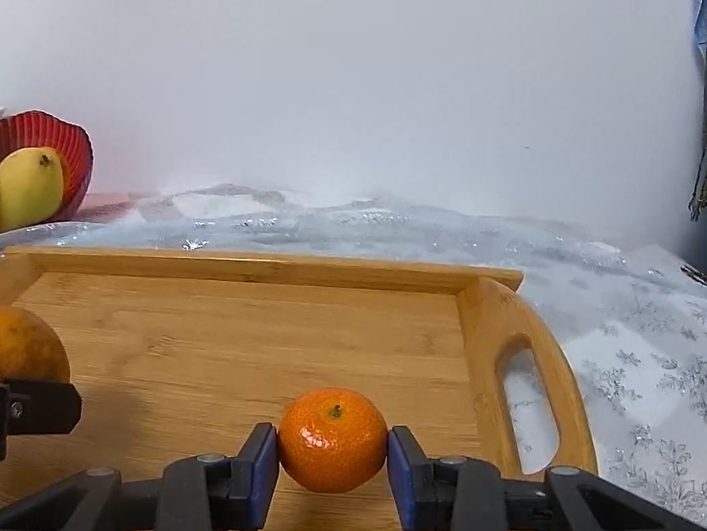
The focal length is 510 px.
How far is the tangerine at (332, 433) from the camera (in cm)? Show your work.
Real span ≈ 3.1 cm
Opposite edges: (332, 388), (332, 492)
Span in the image = 492 - 388 = 104 px
Distance from the camera = focal length × real span / span in the image = 510 × 3.1 / 104 = 15.2 cm
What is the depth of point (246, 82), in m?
0.561
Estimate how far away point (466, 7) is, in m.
0.487
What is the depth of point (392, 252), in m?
0.413
